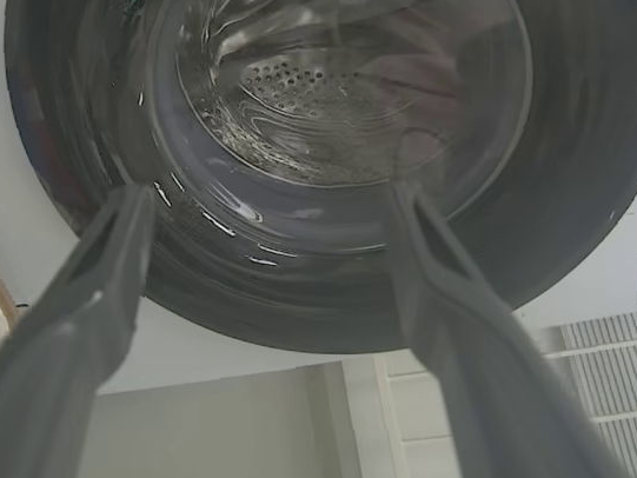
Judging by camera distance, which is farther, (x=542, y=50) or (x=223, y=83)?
(x=223, y=83)

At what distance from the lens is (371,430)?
7.537 feet

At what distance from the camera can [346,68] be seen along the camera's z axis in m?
0.480

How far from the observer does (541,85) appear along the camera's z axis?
0.434 m

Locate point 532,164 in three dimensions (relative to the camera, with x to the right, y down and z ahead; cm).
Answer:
(17.2, -6.1, 46.8)

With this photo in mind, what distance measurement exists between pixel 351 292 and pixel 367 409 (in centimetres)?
185.6

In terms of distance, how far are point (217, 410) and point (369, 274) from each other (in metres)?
0.818

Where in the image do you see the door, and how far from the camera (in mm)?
(343,46), 467 mm

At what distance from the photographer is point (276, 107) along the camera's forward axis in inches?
20.06

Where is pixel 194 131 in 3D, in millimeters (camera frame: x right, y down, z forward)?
(-114, -99, 519)

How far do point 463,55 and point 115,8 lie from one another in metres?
0.271

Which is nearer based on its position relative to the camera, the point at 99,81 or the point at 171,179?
the point at 99,81

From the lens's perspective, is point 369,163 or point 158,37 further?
point 369,163

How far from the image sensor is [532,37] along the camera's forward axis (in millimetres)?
416

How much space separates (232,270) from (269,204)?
0.244 ft

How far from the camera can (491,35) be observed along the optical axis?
1.424 feet

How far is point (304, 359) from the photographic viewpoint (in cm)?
65.7

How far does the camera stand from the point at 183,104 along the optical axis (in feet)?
1.649
